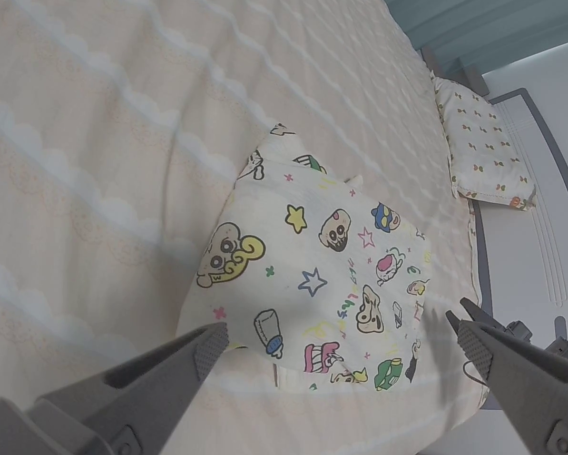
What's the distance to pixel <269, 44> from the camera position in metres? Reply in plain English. The camera is separated from pixel <269, 44> by 0.262 m.
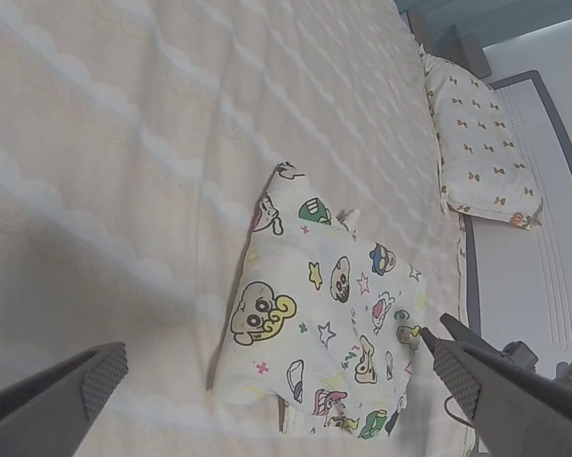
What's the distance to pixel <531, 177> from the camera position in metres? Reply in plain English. The camera is separated from pixel <531, 177> by 0.958 m.
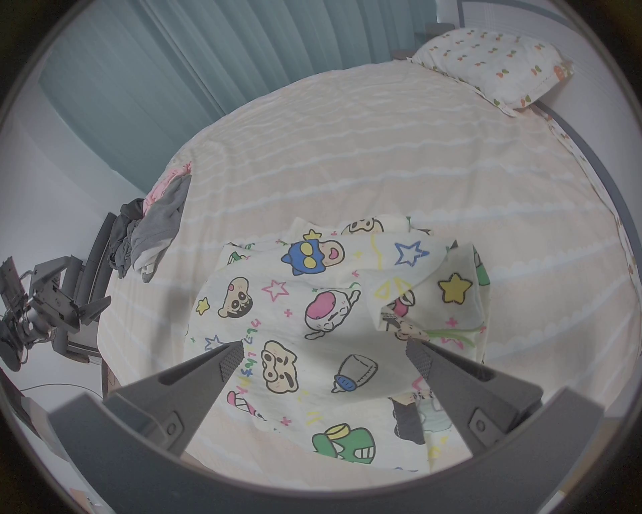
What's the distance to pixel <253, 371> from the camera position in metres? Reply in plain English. The camera is separated from pixel <253, 371> by 0.136 m.
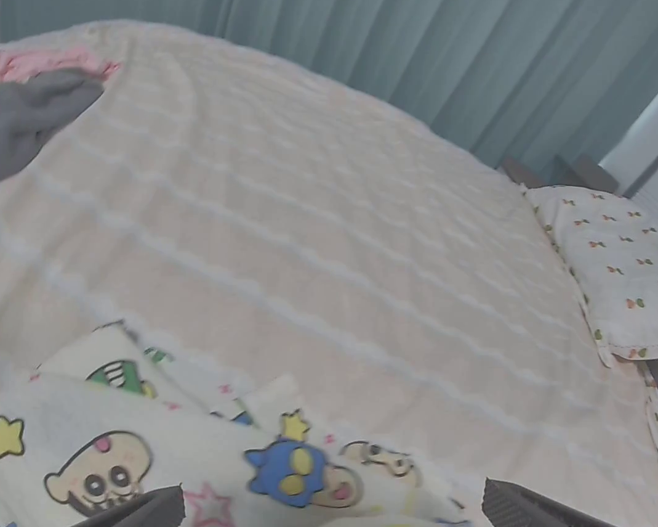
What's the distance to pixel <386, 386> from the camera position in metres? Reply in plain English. The camera is separated from pixel <386, 386> by 0.239 m.
